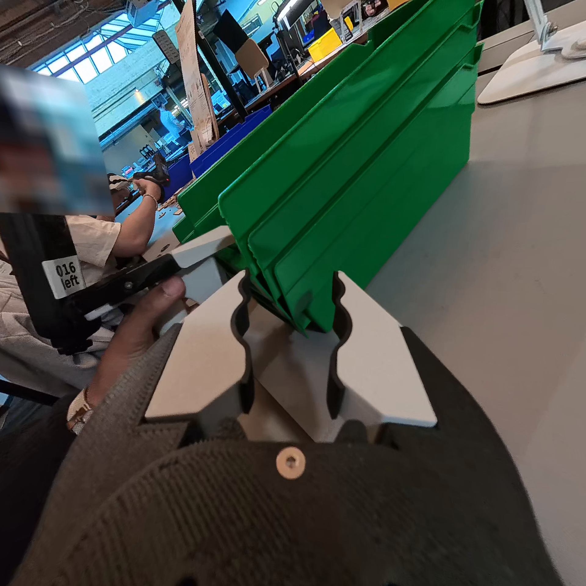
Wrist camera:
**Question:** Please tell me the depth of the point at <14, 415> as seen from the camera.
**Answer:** 2.573 m

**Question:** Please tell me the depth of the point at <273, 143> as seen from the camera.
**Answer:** 0.235 m

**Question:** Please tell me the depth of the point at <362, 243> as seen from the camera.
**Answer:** 0.206 m

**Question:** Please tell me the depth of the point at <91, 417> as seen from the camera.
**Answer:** 0.062 m

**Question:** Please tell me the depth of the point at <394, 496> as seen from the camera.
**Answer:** 0.045 m

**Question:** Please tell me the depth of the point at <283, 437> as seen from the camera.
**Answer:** 0.196 m

